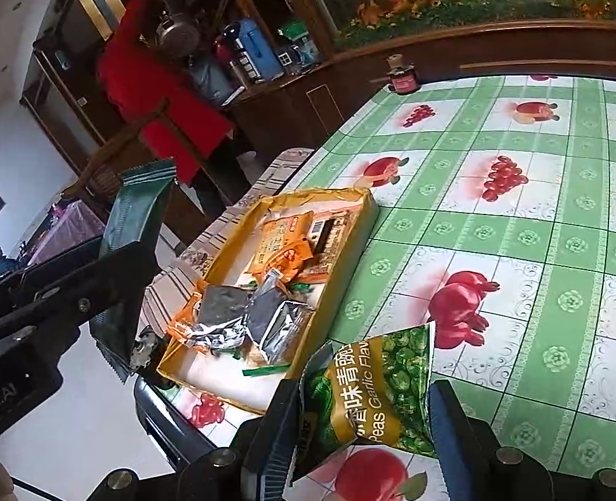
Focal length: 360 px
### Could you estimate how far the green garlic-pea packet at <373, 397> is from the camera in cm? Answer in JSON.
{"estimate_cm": 10.6}

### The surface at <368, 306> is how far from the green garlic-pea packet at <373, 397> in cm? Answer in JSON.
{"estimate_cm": 25.2}

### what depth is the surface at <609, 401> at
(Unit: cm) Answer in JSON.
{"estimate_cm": 17.1}

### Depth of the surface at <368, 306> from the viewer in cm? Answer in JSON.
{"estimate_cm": 35.4}

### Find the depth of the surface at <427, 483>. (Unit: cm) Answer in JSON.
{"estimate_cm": 20.7}

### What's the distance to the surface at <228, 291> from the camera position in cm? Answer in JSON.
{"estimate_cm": 40.5}

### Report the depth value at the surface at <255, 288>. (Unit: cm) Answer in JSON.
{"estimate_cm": 41.9}

